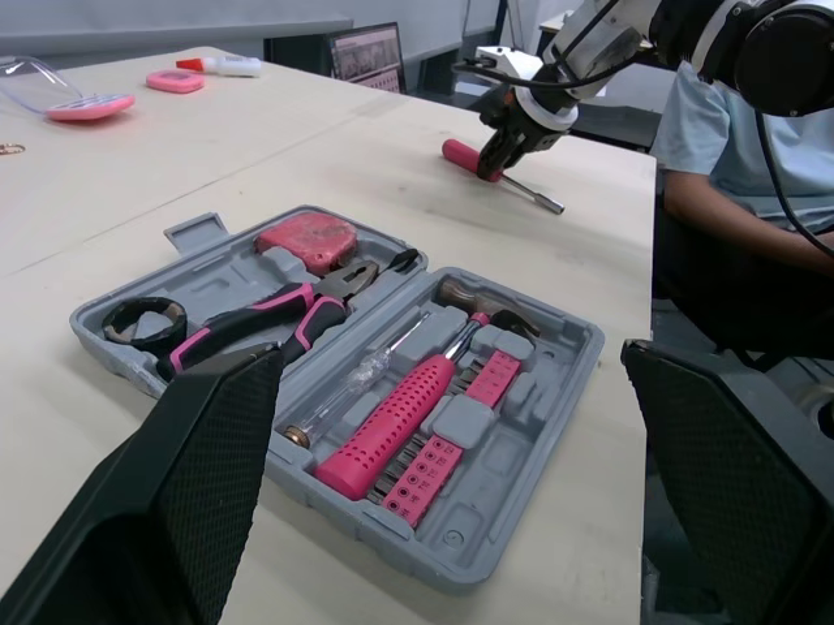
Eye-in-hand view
Would panning the wrist camera slightly left bring the tool case at pixel (x=222, y=274) nearer the image centre?
Yes
Reading the photo right to left like a line of Arabic text, do you come to the tool case at pixel (x=222, y=274) before or after the photo's centre?
After
